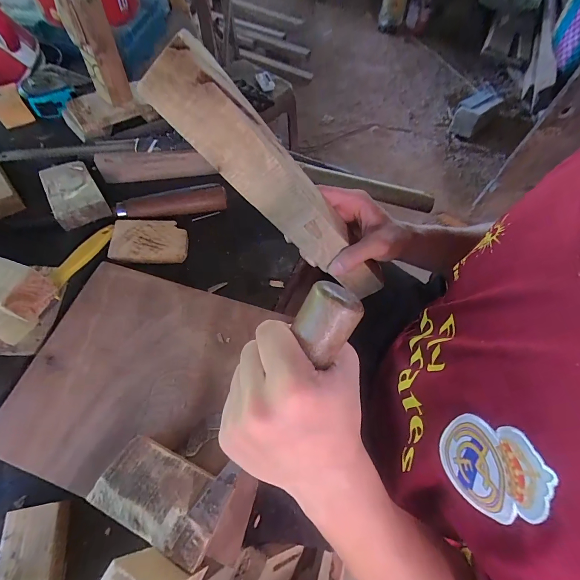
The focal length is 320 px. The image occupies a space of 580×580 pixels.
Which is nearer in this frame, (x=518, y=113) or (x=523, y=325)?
(x=523, y=325)

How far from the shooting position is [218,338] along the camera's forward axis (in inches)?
14.06

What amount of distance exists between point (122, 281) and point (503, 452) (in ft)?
1.272

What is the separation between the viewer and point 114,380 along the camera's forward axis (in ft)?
1.073

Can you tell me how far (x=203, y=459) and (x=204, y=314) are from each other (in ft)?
0.487

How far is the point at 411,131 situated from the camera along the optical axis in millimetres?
1730

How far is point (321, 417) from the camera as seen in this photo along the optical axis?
0.555 feet

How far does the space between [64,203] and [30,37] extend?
513mm

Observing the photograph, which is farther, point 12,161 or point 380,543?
point 12,161

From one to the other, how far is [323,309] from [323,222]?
0.157 m

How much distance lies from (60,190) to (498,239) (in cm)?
49.5

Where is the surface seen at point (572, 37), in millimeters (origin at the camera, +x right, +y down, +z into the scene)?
(1513, -1349, 1716)

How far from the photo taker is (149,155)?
44.3cm

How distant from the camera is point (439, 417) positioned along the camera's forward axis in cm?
24.6

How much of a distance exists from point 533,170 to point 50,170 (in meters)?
1.508

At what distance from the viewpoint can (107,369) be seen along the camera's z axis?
330 millimetres

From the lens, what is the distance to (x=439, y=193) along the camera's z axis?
1.864 metres

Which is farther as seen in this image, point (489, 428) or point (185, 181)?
point (185, 181)

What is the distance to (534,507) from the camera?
0.159 metres

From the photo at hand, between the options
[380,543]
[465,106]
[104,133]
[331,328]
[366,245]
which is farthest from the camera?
[465,106]

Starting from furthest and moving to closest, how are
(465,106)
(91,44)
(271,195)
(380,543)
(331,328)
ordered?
(465,106), (91,44), (271,195), (380,543), (331,328)

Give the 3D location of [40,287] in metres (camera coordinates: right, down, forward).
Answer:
(-0.268, -0.003, 0.344)

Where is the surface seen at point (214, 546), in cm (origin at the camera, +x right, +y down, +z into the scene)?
(-6.3, 21.5, 26.9)
